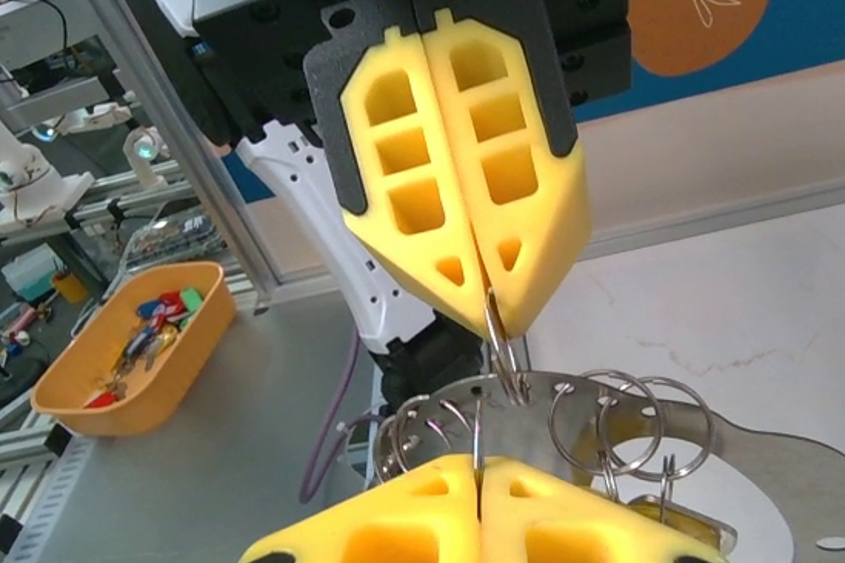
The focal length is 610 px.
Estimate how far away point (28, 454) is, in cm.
69.1
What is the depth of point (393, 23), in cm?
12.5
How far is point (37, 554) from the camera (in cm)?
59.2
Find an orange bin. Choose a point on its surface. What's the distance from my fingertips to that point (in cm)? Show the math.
Where the fingertips would meet: at (482, 486), depth ~ 9.4 cm
Orange bin: at (79, 374), depth ~ 73.2 cm
Forward = object depth - fingertip depth = 73.2 - 9.4 = 63.8 cm
Right of the fingertips ~ -48.4 cm
Down from the fingertips ~ 9.3 cm
Total distance = sqrt(forward**2 + right**2 + down**2) = sqrt(63.8**2 + (-48.4)**2 + 9.3**2) = 80.6 cm
